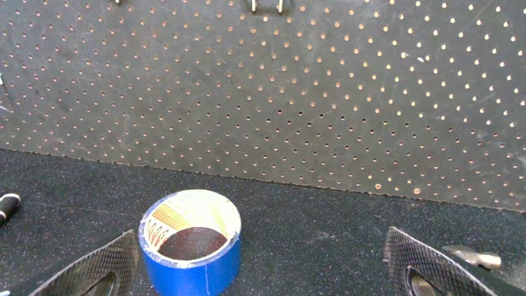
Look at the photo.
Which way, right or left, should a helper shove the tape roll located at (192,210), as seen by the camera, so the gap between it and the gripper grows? left
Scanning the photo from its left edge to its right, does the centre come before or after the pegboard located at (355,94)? before
